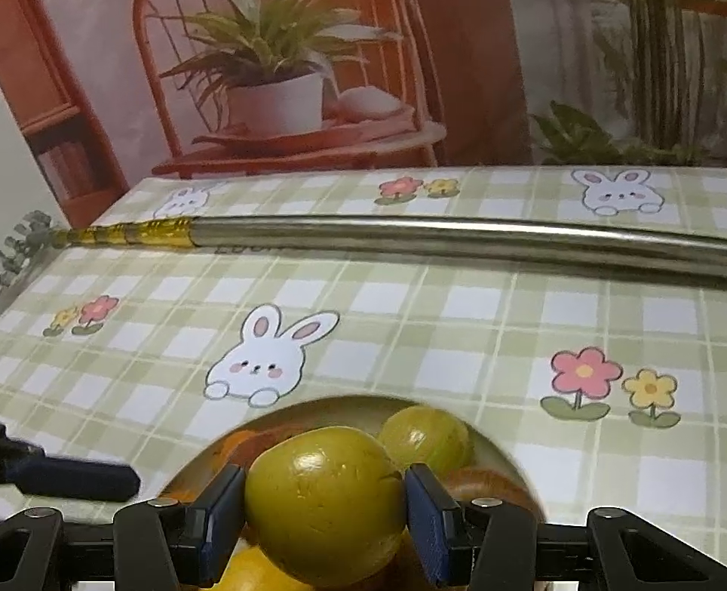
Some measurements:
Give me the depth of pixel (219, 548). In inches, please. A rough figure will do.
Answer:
4 in
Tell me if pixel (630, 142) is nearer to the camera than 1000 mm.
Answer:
yes
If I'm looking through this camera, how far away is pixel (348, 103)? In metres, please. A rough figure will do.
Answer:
0.73 m
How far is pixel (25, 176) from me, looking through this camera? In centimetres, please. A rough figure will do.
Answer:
125 cm
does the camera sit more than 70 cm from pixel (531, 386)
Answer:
no
